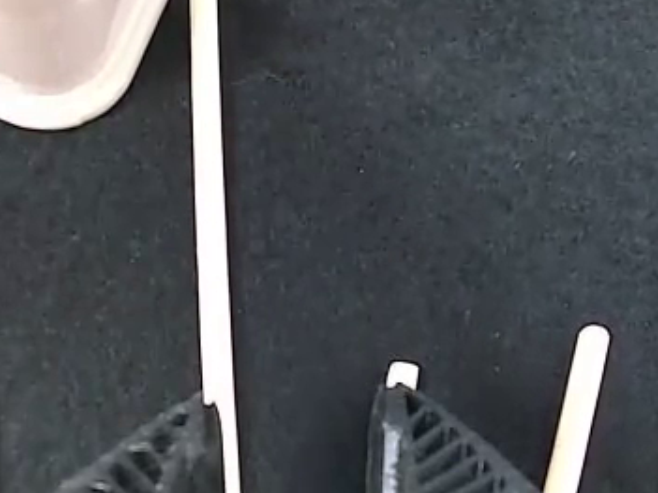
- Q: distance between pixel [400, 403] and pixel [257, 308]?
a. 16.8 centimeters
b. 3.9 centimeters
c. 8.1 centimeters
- b. 3.9 centimeters
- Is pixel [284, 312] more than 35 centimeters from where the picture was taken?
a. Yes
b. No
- b. No
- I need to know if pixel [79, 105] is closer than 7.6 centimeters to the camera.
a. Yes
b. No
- b. No
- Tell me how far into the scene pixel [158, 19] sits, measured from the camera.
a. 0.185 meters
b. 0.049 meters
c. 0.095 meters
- a. 0.185 meters
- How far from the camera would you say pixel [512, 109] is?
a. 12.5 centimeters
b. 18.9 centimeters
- b. 18.9 centimeters
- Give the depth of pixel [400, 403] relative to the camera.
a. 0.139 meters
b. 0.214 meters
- a. 0.139 meters
